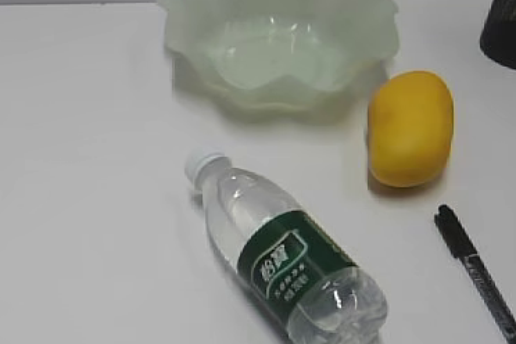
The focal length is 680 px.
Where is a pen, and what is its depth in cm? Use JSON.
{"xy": [454, 235], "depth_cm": 47.6}
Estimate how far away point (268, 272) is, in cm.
40.4
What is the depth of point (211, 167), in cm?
47.6
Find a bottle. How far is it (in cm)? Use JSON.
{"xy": [330, 308], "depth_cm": 38.2}
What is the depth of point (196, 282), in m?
0.449
